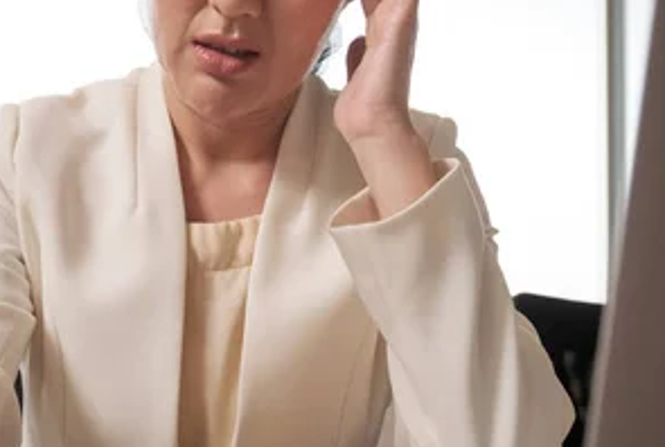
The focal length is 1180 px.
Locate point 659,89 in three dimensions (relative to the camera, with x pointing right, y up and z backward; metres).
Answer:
(0.10, 0.04, -0.35)

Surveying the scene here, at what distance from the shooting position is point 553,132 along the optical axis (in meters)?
3.58

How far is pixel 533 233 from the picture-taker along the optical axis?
352cm

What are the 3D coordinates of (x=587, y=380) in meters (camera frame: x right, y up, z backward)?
(0.33, -0.20, -1.57)

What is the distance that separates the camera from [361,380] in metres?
1.20

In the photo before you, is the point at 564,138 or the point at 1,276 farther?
the point at 564,138

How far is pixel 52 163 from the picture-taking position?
1177 millimetres

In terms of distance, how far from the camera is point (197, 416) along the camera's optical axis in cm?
118

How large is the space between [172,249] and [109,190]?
0.10 metres

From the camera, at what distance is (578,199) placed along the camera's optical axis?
3611 millimetres

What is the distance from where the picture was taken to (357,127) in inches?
42.9

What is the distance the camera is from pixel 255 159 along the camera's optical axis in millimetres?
1312

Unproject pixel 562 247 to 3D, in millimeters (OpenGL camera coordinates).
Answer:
(688, -69, -3582)

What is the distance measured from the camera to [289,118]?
131cm

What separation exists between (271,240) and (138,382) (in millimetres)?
188

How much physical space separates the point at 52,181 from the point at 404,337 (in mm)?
409

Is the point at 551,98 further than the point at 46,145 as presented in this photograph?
Yes

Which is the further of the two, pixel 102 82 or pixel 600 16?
pixel 600 16

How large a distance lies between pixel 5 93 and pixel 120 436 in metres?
1.79

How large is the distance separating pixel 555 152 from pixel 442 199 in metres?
2.69

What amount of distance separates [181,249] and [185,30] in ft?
0.75
